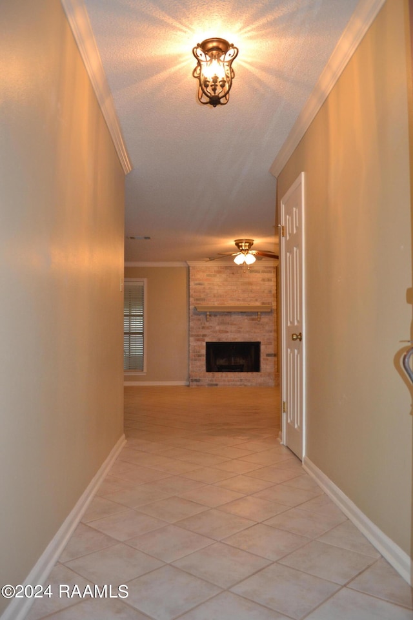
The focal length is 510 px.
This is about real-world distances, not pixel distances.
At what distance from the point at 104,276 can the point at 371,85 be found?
2.06 meters

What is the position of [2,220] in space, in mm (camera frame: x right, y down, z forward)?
(-619, -272, 1558)

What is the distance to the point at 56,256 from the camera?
87.2 inches

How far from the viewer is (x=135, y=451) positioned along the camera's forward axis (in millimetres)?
4285

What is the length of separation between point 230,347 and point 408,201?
829 centimetres

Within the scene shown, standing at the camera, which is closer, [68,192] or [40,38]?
[40,38]

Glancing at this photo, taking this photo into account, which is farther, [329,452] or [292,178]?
[292,178]

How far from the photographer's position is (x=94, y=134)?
3.14 meters

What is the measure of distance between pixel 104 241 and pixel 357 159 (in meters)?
1.78

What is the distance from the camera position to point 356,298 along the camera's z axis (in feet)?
8.60

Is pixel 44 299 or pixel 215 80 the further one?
pixel 215 80

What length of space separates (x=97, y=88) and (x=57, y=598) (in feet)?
8.80

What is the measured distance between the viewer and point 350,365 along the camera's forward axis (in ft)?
8.87

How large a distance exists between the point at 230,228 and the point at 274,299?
336 centimetres

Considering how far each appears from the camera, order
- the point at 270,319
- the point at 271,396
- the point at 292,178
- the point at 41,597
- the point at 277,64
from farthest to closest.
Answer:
the point at 270,319 > the point at 271,396 > the point at 292,178 > the point at 277,64 > the point at 41,597

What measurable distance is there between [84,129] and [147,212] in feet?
11.2

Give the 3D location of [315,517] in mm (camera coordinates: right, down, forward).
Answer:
(573, 1086, 2680)

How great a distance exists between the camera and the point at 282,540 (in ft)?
7.79

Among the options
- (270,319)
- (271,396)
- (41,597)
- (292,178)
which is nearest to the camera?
(41,597)

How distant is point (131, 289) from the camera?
10227mm

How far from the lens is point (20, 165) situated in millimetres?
1735

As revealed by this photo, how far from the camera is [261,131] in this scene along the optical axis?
12.7 feet

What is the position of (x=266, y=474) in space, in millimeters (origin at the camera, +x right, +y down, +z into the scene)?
(412, 1133, 3531)
